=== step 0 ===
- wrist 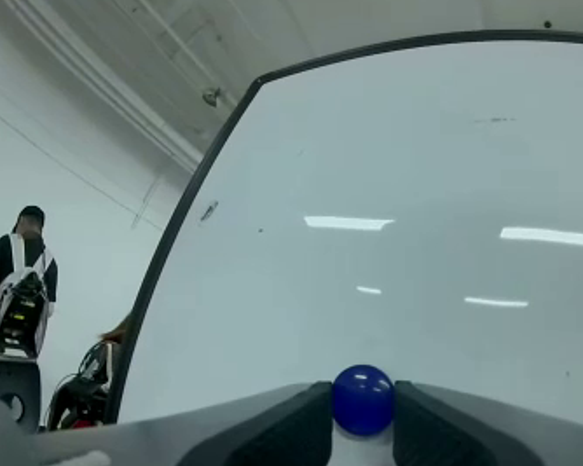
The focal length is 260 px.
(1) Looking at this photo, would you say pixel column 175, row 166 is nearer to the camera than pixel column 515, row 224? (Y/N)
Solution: N
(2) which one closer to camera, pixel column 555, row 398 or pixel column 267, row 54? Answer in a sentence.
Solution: Pixel column 555, row 398 is closer to the camera.
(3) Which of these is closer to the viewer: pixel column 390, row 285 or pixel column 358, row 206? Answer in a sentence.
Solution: Pixel column 390, row 285 is closer to the camera.
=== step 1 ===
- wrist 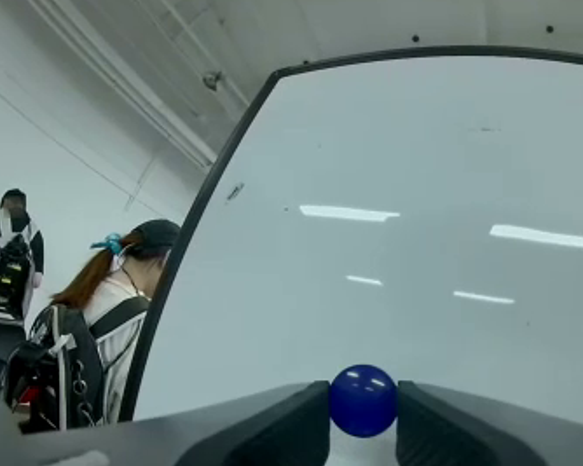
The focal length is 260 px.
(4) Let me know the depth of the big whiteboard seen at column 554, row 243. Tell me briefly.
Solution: Around 4.1 in.
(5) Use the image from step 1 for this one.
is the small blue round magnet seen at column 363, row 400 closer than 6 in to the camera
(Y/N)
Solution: Y
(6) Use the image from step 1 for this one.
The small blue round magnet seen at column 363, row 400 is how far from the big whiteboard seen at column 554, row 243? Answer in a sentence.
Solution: The distance is about 5.5 in.
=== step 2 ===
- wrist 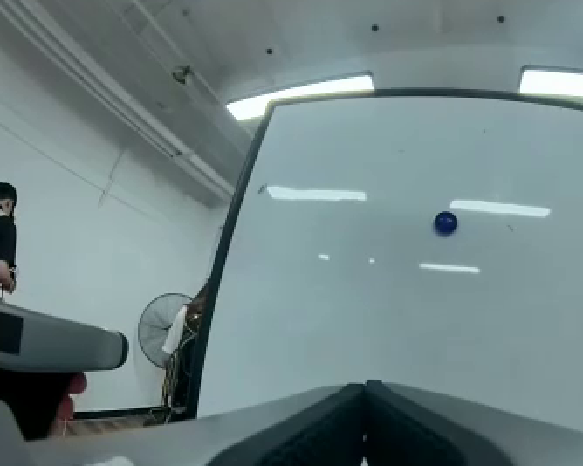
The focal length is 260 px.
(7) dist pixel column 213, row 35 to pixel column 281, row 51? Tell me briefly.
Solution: 27.9 in
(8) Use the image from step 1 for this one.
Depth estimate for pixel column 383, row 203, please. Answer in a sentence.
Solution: The depth is 6.9 in.
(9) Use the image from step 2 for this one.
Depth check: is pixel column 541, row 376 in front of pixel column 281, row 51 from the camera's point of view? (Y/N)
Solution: Y
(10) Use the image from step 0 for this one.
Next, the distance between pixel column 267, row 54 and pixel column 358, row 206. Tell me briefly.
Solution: roughly 108.5 in
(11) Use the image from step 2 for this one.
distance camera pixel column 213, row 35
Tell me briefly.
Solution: 93.0 in.
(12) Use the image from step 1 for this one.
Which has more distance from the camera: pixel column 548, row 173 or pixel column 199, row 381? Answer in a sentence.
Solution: The more distant is pixel column 199, row 381.
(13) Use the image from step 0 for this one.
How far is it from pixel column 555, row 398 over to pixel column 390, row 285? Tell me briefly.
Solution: Approximately 3.2 in.
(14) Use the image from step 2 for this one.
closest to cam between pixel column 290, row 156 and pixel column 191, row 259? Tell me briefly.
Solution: Pixel column 290, row 156.
